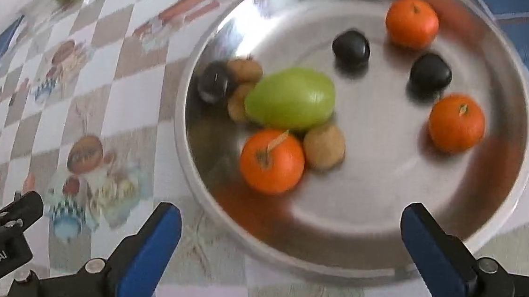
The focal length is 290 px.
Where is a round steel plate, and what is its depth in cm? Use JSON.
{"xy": [336, 226], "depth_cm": 15.7}
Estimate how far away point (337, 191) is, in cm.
16.7
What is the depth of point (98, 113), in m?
0.23
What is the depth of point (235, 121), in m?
0.19
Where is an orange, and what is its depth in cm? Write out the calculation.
Position in the image: (270, 163)
Endpoints: (264, 193), (280, 130)
Apparent span = √((280 - 264)² + (193 - 130)²) = 65 px
Physical span ≈ 3.5 cm
Depth = focal length · physical span / apparent span = 290 · 3.5 / 65 = 15.6 cm
